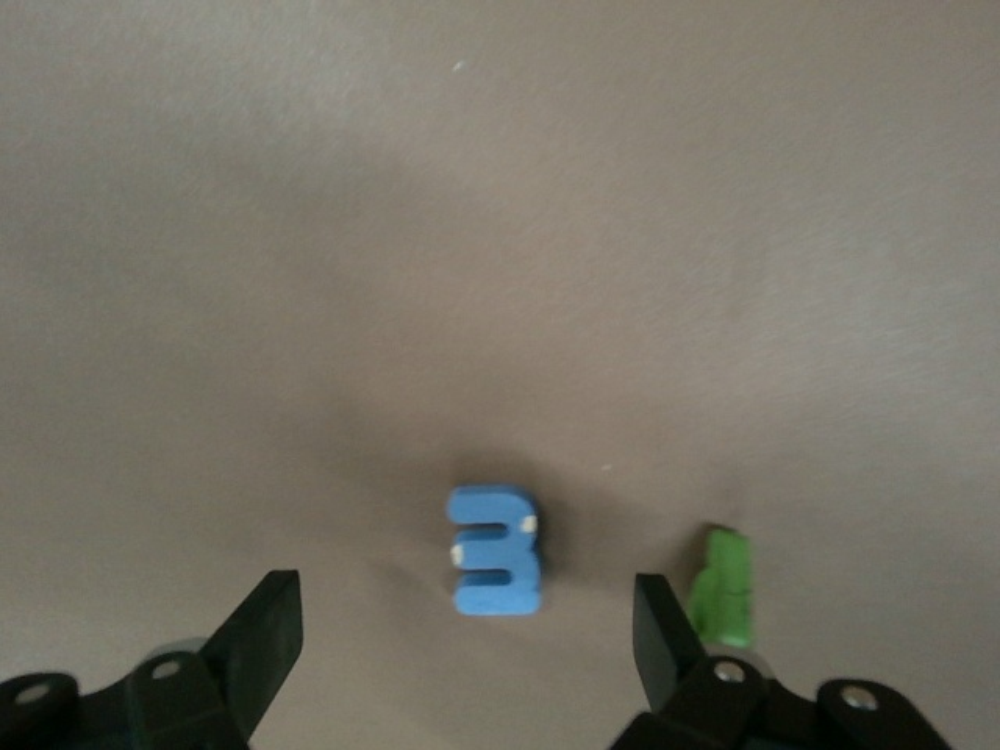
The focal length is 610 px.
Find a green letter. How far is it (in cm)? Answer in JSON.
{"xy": [727, 585], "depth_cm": 15.6}
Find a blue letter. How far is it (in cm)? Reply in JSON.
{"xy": [497, 550], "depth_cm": 16.7}
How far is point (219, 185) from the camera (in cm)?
16.2
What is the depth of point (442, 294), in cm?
16.3
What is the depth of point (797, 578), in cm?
17.0
